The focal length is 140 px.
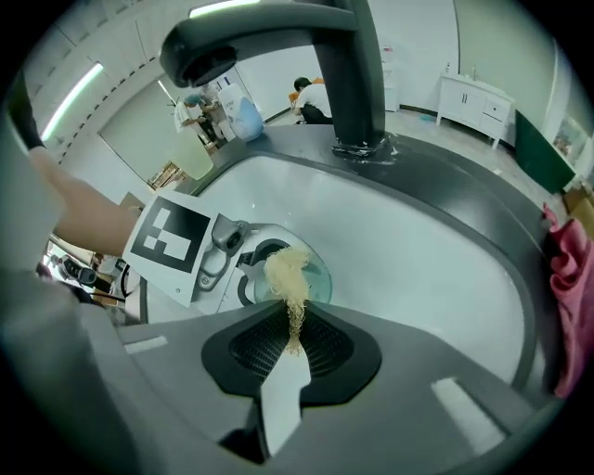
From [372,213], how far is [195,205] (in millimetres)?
159

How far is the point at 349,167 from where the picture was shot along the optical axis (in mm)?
128

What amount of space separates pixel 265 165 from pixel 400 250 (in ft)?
0.716

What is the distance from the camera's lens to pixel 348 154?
13.1 cm

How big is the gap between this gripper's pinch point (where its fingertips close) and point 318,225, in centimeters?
7.3

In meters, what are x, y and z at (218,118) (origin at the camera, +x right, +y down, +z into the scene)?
(-1.725, -2.477, 2.313)

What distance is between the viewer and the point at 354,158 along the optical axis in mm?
128

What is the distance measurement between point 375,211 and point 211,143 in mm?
3648

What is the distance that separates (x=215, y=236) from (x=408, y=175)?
0.593 feet

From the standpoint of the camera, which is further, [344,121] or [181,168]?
[181,168]

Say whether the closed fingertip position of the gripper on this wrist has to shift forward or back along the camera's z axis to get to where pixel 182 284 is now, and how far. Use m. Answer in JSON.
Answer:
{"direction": "back", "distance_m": 0.020}

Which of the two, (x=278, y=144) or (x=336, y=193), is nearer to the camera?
(x=336, y=193)

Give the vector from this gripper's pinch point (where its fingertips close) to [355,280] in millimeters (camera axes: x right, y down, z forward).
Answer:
(57, -11, 5)

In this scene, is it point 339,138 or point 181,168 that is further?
point 181,168

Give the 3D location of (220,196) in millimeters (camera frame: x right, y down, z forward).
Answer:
(-142, -65, 234)

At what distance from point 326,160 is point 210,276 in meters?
0.170

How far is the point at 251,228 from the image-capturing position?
0.533 feet

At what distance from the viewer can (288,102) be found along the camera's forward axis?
3.215 m

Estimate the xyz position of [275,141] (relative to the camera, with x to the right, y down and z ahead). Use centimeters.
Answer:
(-4.1, -16.5, 22.8)

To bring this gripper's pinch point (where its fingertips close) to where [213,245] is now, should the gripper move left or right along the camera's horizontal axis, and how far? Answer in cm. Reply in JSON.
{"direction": "left", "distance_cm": 7.3}

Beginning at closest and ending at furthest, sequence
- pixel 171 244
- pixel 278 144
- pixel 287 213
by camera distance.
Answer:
pixel 171 244, pixel 287 213, pixel 278 144

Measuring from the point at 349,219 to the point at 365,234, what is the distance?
0.066 feet

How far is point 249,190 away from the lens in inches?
8.15

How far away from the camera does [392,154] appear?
0.116m

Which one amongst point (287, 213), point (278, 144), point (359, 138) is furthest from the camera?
point (278, 144)

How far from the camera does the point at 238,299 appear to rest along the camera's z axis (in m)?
0.129

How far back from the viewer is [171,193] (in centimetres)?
9.7
